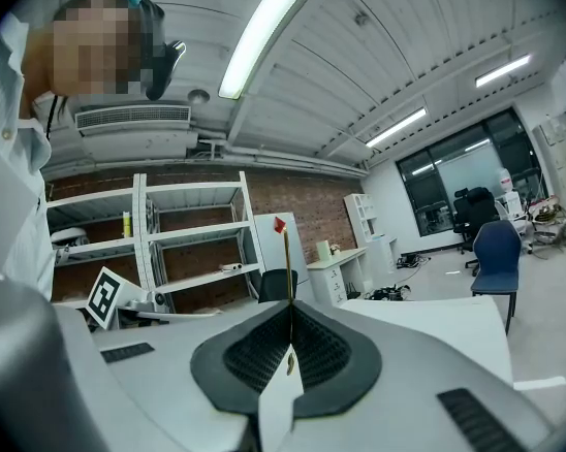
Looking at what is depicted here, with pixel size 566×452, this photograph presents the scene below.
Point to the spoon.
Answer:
[288, 272]

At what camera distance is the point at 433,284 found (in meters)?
1.623

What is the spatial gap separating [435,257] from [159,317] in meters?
4.186

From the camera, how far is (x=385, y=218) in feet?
12.615

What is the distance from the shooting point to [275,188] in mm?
2629

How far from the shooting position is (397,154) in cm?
327.5

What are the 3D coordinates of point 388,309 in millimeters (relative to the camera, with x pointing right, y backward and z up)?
(417, -498, -335)

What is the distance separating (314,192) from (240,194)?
5.084 feet

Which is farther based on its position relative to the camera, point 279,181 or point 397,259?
point 397,259

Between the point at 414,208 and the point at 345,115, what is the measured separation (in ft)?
9.899

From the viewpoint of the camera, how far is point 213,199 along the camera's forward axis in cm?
181.1

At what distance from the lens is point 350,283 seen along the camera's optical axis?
247.5cm

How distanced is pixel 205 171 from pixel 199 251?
1.142 m

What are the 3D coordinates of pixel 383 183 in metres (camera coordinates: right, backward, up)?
(2.837, -3.803, 1.220)

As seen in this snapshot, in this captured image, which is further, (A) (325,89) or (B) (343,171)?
(B) (343,171)

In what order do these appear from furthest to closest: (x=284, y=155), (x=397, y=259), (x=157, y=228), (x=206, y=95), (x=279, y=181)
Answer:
(x=397, y=259) → (x=279, y=181) → (x=284, y=155) → (x=157, y=228) → (x=206, y=95)

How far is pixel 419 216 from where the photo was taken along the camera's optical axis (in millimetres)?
3180

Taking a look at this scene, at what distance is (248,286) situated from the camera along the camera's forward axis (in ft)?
6.439
